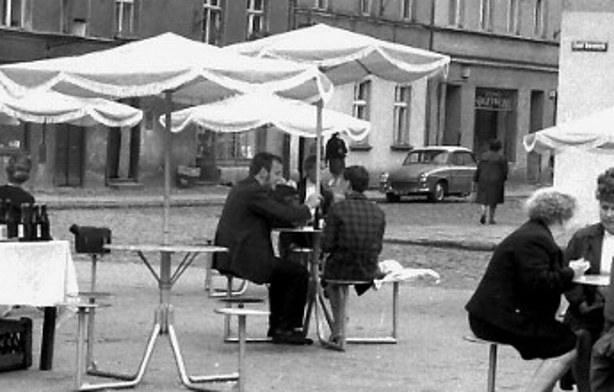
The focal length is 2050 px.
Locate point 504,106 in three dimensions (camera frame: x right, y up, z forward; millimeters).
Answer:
(6314, 2873, 65645)

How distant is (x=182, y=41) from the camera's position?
15.9m

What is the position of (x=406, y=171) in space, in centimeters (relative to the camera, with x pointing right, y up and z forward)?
(254, 61, 5234)

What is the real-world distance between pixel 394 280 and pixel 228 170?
3628cm

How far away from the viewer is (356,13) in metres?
57.8

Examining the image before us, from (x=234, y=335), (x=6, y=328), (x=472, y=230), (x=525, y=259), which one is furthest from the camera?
(x=472, y=230)

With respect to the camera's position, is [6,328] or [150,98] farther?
[150,98]

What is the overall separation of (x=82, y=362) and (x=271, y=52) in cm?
538

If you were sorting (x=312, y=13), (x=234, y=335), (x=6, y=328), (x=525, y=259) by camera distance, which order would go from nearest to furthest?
(x=525, y=259)
(x=6, y=328)
(x=234, y=335)
(x=312, y=13)

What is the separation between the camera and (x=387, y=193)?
172 feet

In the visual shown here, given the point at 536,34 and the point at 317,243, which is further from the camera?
the point at 536,34

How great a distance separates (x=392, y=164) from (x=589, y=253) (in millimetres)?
46358

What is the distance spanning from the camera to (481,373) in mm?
15804

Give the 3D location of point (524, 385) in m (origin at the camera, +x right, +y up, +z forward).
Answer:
(1.60, -1.40, 15.20)

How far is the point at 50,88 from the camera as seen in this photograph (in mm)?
15803

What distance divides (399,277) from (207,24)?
35478mm

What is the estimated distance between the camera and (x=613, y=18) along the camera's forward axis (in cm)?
3500

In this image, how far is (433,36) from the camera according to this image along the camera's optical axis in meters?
61.0

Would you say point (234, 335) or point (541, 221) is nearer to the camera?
point (541, 221)

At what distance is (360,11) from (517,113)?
33.6 feet

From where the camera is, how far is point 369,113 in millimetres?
58390

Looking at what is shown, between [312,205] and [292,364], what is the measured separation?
2321 millimetres

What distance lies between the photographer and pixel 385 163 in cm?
5914
